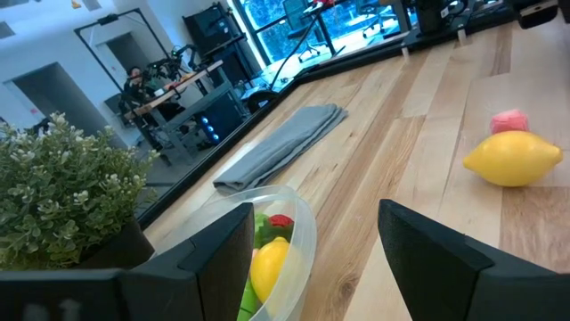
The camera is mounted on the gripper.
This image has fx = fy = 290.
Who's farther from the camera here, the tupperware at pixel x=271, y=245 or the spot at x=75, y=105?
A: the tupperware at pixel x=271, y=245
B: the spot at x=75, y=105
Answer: B
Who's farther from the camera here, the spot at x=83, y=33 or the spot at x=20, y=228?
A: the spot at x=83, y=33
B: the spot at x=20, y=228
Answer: A
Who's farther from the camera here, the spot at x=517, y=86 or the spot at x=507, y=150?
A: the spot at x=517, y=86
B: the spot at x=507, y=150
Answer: A
